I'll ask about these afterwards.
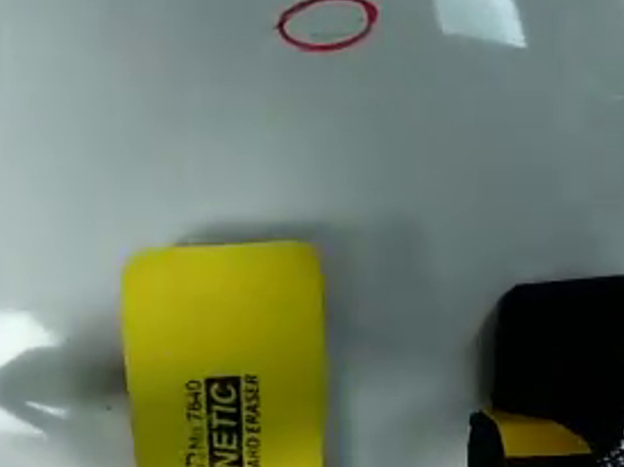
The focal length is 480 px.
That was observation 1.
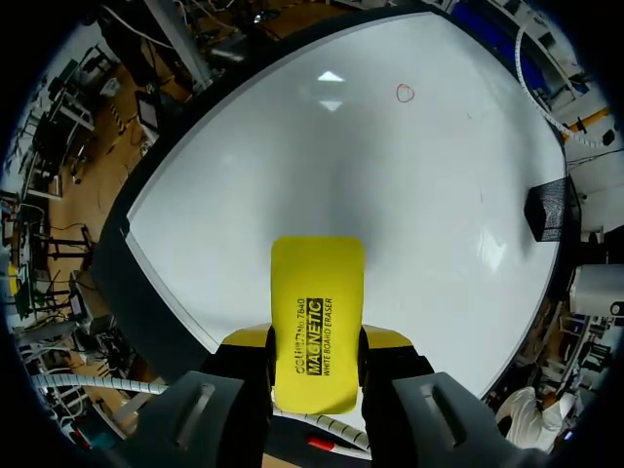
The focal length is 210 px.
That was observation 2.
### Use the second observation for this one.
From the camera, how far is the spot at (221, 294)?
18.2 centimetres

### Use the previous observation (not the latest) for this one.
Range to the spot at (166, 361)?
10.8 centimetres

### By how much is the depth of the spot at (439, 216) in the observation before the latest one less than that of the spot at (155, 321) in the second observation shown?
2.4 centimetres

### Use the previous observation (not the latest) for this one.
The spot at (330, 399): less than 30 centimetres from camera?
Yes

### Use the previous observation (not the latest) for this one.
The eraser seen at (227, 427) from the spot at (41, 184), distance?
9.1 centimetres

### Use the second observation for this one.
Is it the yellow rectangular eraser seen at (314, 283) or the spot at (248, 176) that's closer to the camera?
The yellow rectangular eraser seen at (314, 283)

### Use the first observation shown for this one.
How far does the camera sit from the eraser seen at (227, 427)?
10.9 centimetres

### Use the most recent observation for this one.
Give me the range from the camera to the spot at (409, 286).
18.6 centimetres

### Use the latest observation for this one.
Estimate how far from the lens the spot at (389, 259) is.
18.7 centimetres

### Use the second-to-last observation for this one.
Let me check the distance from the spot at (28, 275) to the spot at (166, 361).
5.7 centimetres

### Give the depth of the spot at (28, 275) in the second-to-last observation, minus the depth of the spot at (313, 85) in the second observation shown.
-7.0 centimetres

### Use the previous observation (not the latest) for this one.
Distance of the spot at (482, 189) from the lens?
15.9 centimetres

